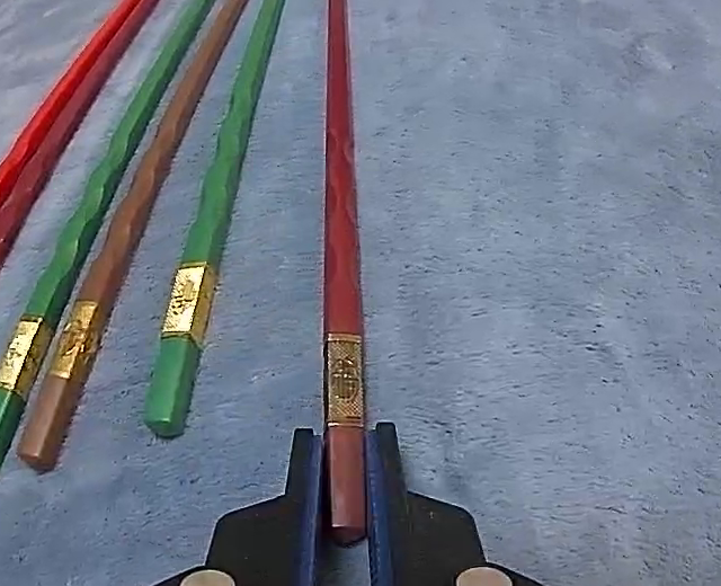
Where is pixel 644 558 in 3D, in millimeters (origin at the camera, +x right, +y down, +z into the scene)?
(49, 46, 107)

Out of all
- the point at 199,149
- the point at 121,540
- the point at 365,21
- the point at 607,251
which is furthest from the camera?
the point at 365,21

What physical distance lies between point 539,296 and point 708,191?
0.169 feet

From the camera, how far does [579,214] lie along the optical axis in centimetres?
15.1

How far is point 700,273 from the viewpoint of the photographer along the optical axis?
13.7 cm

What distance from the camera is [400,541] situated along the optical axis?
8.5 centimetres

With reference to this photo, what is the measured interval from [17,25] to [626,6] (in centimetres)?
23.5

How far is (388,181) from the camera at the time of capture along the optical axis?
0.17 meters

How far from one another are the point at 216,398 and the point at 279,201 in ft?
0.17

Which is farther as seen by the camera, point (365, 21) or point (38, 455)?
point (365, 21)

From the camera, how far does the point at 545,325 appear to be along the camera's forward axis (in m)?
0.14

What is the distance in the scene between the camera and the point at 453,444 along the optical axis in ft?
0.41

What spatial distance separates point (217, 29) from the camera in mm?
213

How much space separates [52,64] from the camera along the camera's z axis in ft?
0.74

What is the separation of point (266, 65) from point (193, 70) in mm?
22

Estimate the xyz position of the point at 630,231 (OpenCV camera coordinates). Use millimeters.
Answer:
(60, -13, 146)

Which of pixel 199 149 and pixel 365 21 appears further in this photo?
pixel 365 21

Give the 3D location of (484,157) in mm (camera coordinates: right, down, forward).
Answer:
(30, -33, 166)

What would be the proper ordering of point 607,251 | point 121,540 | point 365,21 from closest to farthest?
point 121,540
point 607,251
point 365,21

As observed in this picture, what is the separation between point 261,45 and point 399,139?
0.206 feet

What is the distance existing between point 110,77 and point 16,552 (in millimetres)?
154

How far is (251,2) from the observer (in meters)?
0.23

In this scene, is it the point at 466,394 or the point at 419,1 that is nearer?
the point at 466,394
